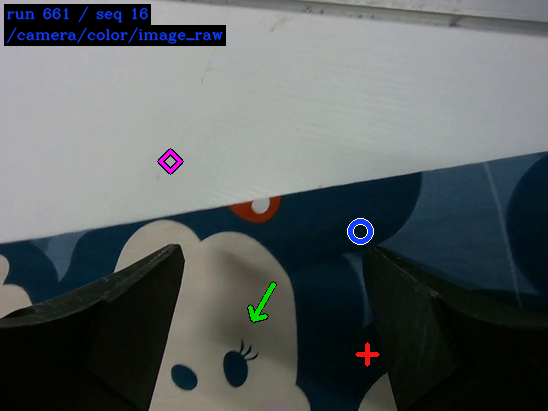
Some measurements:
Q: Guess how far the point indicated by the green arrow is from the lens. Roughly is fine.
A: 0.16 m
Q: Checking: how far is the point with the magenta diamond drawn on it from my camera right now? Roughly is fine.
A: 0.20 m
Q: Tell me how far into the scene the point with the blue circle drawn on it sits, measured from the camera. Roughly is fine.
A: 0.15 m
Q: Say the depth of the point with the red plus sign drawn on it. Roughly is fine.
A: 0.14 m
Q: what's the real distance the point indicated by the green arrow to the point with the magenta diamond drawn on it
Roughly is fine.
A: 0.10 m
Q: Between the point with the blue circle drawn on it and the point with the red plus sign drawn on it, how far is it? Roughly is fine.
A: 0.05 m
